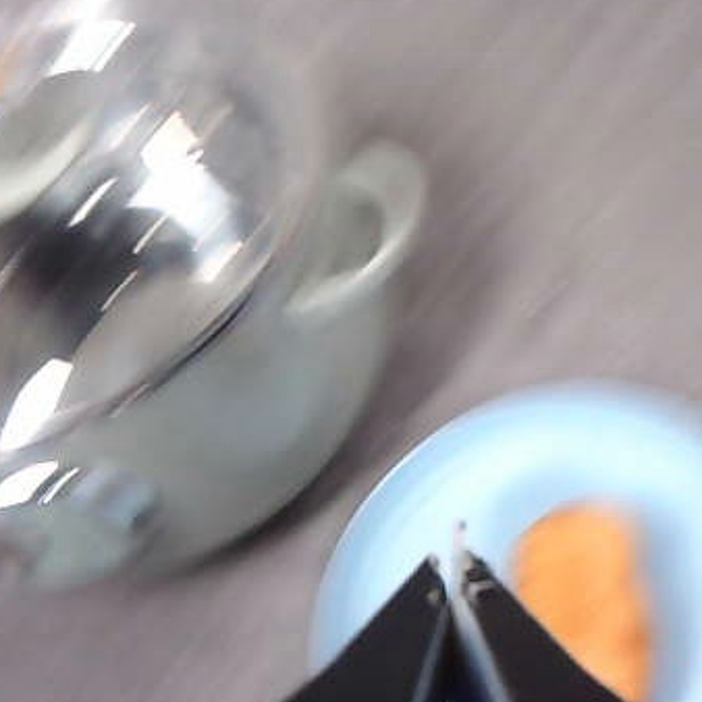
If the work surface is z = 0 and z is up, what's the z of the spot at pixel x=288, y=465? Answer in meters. The spot at pixel x=288, y=465 is 0.048 m above the work surface.
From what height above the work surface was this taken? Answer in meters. The lens's height over the work surface is 0.398 m.
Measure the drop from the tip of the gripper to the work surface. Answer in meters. The fingertips are 0.272 m off the work surface.
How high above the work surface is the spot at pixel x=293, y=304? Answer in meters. The spot at pixel x=293, y=304 is 0.119 m above the work surface.
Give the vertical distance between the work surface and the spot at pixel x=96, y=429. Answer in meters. Measured up from the work surface, the spot at pixel x=96, y=429 is at 0.130 m.
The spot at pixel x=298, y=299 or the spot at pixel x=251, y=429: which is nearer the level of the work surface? Of the spot at pixel x=298, y=299 and the spot at pixel x=251, y=429, the spot at pixel x=251, y=429 is lower.
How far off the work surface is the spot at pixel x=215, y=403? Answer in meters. The spot at pixel x=215, y=403 is 0.109 m above the work surface.
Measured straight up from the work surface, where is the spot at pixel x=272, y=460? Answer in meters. Measured up from the work surface, the spot at pixel x=272, y=460 is at 0.059 m.
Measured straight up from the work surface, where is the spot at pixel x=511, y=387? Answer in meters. The spot at pixel x=511, y=387 is 0.000 m above the work surface.
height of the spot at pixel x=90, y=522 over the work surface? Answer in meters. Measured up from the work surface, the spot at pixel x=90, y=522 is at 0.088 m.
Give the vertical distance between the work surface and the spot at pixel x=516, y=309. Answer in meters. Relative to the work surface, the height of the spot at pixel x=516, y=309 is 0.000 m.
